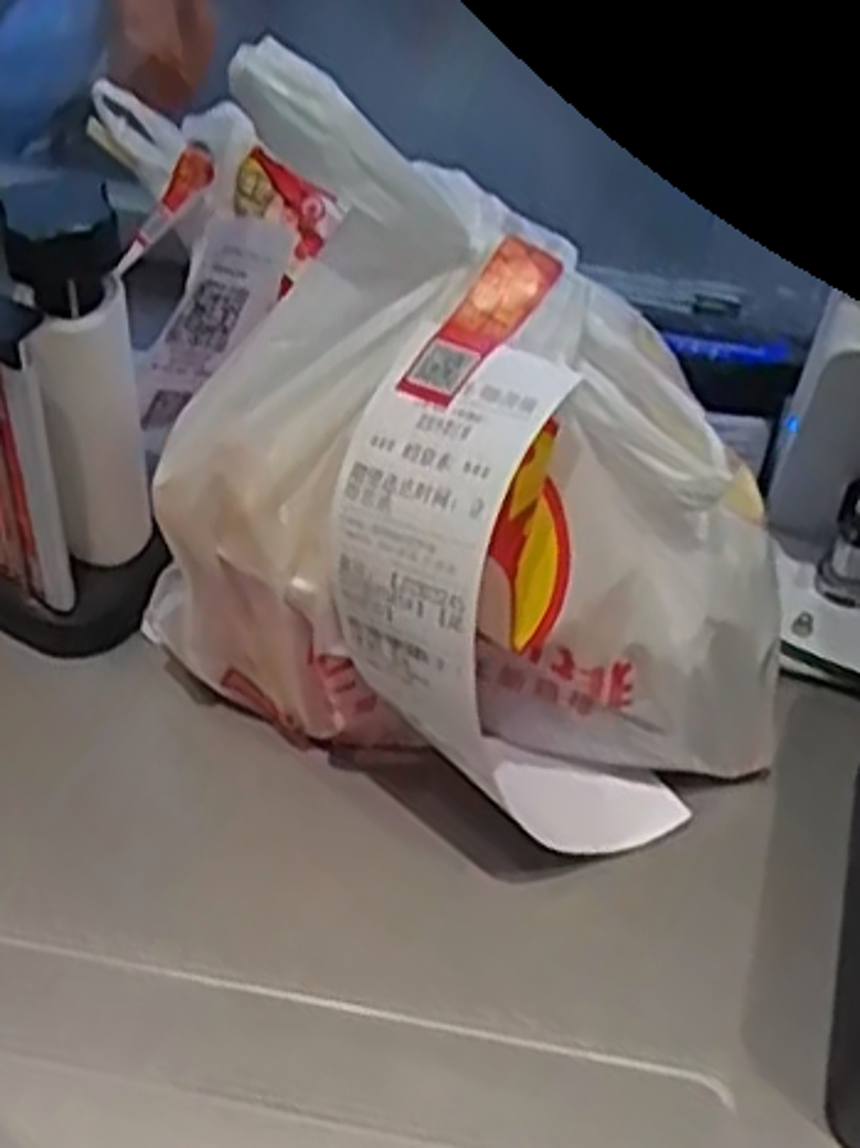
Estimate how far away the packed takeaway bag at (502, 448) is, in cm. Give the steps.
Endpoints: (244, 46), (673, 830)
Actual span ≈ 29.0 cm
Apparent span = √((673 - 244)² + (830 - 46)²) = 894 px
Focal length ≈ 1380 px
Depth = focal length · actual span / apparent span = 1380 · 29.0 / 894 = 44.8 cm
